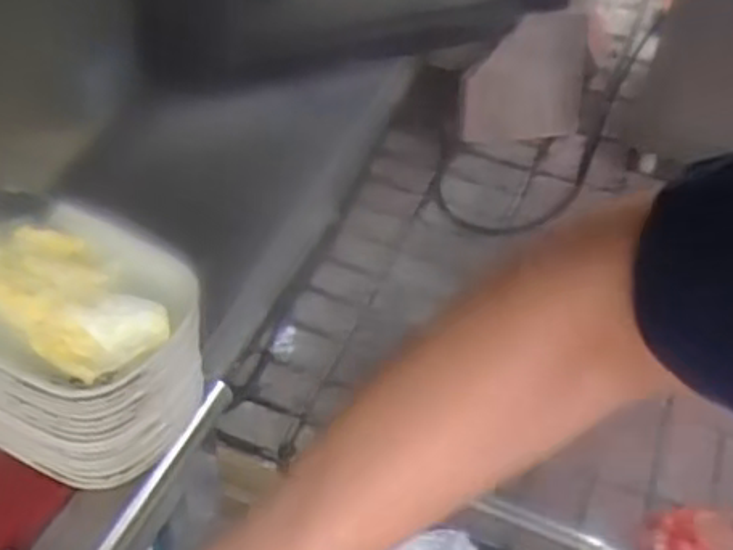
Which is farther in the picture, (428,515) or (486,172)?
(486,172)

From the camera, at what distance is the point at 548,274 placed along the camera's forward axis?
37.7cm

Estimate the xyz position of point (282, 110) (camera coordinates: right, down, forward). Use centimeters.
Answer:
(-13.2, -25.8, 147.6)

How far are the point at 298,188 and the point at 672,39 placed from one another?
60.0cm

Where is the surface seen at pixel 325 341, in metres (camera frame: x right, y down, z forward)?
(-0.064, 0.104, 1.466)

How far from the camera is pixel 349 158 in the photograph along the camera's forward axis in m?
1.536

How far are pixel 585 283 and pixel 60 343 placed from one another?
0.310m

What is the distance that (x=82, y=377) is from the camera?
1.737 feet

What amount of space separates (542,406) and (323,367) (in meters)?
1.071

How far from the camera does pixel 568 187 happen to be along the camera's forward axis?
1.489 m

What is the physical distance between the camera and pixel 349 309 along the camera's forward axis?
1.489m

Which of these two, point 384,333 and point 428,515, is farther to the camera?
point 384,333

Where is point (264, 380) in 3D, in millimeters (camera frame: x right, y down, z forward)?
(-154, 159, 1420)

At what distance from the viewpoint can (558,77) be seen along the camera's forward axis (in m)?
1.516

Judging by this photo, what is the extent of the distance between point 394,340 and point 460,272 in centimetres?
14.7

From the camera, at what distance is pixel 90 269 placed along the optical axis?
57.7cm

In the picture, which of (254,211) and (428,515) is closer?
(428,515)

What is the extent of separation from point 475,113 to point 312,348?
1.517ft

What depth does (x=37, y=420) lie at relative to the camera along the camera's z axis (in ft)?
1.733

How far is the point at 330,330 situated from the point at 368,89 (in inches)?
15.47

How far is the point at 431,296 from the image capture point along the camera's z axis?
1481mm
